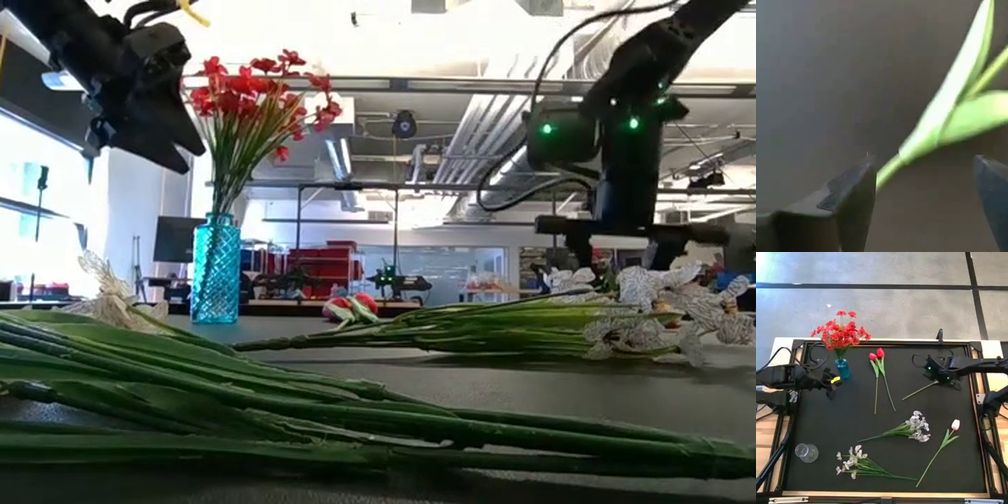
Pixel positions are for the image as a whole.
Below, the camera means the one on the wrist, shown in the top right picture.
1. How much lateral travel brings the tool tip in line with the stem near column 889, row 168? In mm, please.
Should be 22 mm to the left.
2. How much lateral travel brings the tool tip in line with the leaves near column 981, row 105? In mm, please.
Should be 29 mm to the right.
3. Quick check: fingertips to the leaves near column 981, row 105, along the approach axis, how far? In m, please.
0.024 m.
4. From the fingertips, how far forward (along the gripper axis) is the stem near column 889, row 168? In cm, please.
That'd be 3.0 cm.
